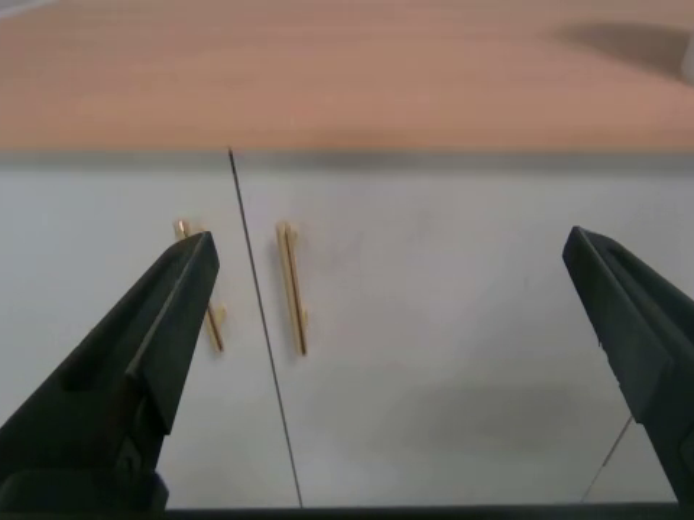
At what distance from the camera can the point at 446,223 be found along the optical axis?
1.229ft

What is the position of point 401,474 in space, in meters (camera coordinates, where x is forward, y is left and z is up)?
(0.656, -0.076, -0.300)

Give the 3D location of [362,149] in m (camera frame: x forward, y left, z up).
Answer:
(0.335, -0.011, 0.078)

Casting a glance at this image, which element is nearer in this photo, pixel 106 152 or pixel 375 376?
pixel 106 152

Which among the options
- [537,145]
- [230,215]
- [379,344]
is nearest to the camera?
[537,145]

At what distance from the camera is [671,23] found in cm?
58.1

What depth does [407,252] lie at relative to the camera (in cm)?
39.6

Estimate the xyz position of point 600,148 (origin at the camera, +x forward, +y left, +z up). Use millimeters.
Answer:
(319, -174, 77)

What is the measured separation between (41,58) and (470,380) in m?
0.571

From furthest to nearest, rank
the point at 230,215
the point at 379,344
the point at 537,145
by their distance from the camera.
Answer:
the point at 379,344
the point at 230,215
the point at 537,145

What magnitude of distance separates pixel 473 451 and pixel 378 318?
0.911ft

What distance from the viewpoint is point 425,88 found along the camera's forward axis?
381 mm

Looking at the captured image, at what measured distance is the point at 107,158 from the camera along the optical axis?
354 millimetres

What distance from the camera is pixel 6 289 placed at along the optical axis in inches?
18.05

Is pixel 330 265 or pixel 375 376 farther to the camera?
pixel 375 376

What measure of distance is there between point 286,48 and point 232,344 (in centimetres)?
32.0

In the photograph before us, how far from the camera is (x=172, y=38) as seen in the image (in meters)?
0.578

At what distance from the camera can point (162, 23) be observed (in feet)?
2.137

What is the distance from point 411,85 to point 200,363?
13.91 inches

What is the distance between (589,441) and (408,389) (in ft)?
0.813

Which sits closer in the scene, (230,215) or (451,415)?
(230,215)

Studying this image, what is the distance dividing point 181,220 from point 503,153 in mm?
254

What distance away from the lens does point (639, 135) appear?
31.3 centimetres
